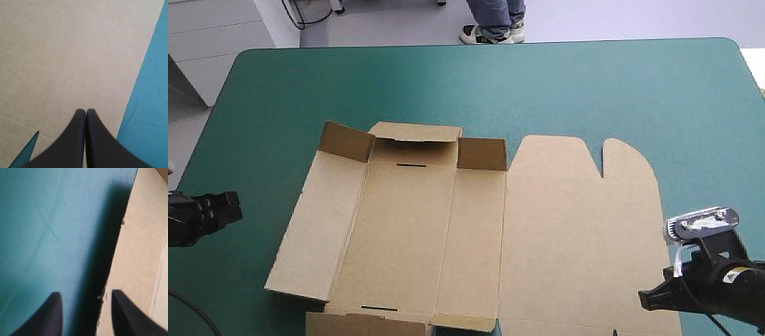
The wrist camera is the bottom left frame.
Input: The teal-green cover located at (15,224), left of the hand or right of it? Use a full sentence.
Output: To center on the teal-green cover located at (15,224), the arm must translate left.
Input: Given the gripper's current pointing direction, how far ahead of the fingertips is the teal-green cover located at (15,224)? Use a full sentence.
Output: Along the tool axis, the teal-green cover located at (15,224) sits beyond the tool tip by 12.3 centimeters.
